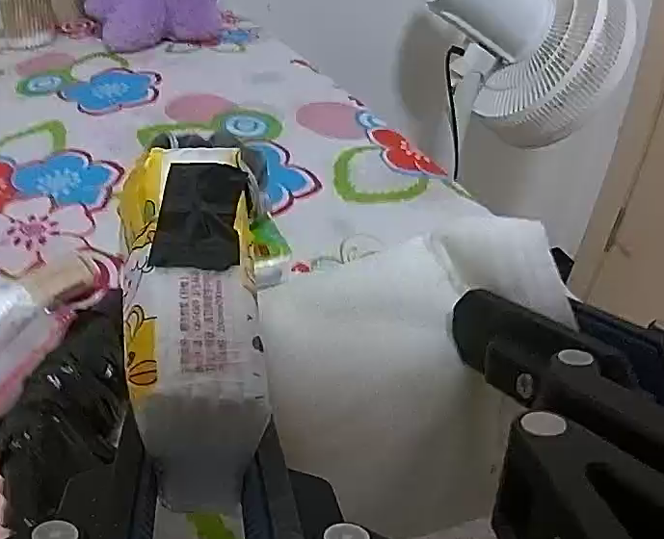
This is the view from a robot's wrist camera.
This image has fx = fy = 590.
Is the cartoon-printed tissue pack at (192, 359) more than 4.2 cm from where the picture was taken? Yes
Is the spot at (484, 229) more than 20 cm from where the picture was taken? No
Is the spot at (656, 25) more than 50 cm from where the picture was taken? Yes
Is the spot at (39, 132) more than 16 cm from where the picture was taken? Yes
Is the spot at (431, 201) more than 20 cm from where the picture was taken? Yes
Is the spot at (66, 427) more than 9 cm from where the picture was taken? Yes
